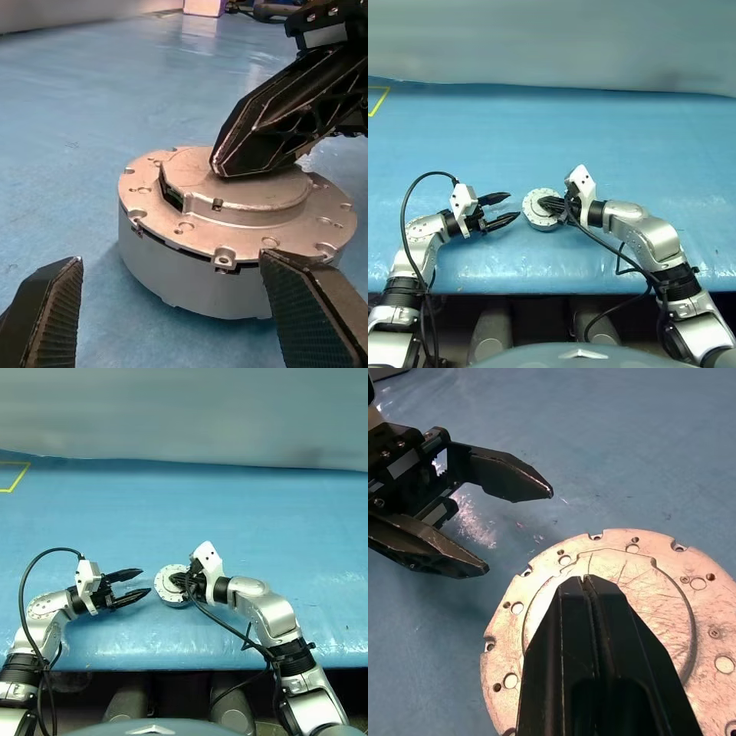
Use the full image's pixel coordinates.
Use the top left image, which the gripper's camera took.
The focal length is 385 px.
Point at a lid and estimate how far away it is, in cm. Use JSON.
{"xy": [262, 197], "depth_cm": 13.5}
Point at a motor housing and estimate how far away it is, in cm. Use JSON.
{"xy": [213, 276], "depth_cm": 12.6}
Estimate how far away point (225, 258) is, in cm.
12.2
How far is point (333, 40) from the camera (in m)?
0.149
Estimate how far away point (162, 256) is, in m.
0.132
